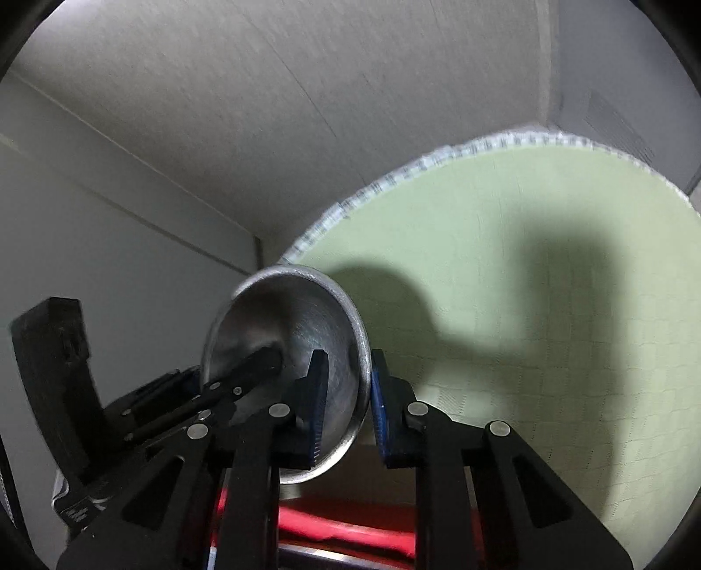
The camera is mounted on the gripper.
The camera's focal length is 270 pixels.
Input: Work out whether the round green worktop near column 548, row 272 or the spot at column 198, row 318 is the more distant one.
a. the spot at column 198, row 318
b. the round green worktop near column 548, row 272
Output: a.
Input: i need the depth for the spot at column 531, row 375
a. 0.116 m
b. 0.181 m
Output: a.
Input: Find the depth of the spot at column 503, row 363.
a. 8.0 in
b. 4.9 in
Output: b.
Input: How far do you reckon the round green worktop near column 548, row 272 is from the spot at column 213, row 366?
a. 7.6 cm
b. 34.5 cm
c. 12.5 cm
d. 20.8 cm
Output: d.
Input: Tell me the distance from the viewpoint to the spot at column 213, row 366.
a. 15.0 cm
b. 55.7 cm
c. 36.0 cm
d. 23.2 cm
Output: a.
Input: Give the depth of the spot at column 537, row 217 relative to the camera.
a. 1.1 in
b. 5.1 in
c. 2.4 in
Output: b.
